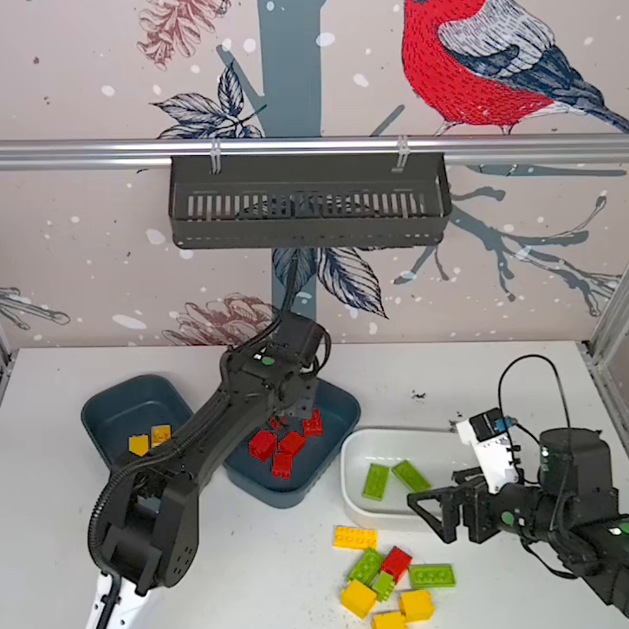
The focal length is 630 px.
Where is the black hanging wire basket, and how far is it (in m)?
(401, 197), 0.974 m
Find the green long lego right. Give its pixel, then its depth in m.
(424, 577), 0.935 m
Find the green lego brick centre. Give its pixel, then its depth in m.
(366, 569), 0.941 m
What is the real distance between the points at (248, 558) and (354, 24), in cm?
78.5
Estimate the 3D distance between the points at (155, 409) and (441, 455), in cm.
51.0
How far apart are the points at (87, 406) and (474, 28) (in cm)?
82.4
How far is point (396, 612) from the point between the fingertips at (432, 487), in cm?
19.7
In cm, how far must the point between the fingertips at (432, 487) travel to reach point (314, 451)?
25.4
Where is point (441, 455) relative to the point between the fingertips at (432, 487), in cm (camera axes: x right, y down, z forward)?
7.9, -2.2, 24.5
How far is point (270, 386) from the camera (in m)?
0.75
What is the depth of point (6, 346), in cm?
128.4
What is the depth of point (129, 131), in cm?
96.8
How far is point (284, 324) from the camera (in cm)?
83.9
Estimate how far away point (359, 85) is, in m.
0.93
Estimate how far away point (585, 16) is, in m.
0.86
